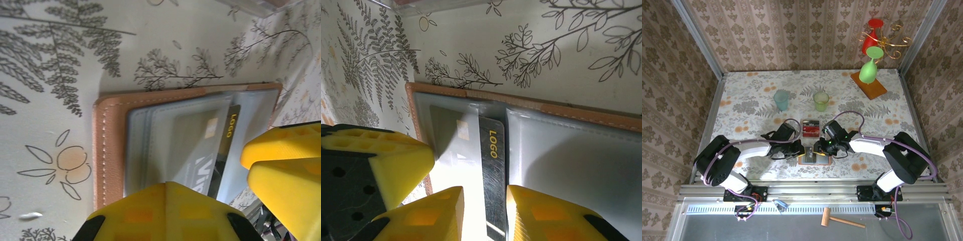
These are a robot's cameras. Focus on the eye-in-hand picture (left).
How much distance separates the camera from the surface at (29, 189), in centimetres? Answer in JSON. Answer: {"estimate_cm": 6.6}
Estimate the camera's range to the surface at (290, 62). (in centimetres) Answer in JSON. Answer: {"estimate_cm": 17.4}
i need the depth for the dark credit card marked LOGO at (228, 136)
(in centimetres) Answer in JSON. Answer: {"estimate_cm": 13.1}
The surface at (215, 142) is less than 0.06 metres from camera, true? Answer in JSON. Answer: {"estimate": false}
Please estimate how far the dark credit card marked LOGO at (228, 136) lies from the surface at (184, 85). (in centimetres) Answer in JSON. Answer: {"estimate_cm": 5.6}
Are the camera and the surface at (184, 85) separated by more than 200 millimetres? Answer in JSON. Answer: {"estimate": false}
